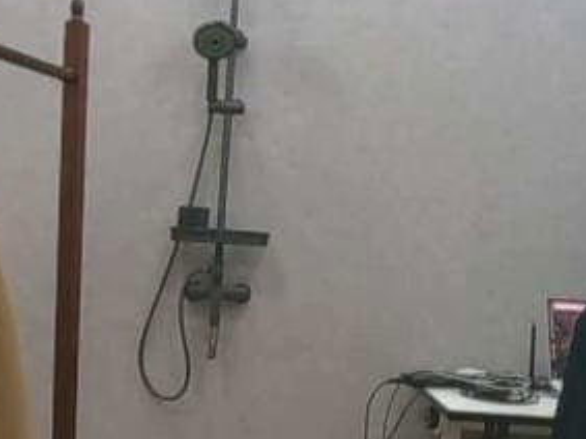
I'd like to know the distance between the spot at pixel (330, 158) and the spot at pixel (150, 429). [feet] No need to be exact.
About 3 feet.
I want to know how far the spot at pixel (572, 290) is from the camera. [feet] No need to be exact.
That's 8 feet.
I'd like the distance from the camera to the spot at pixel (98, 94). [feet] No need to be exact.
Somewhere near 8 feet.
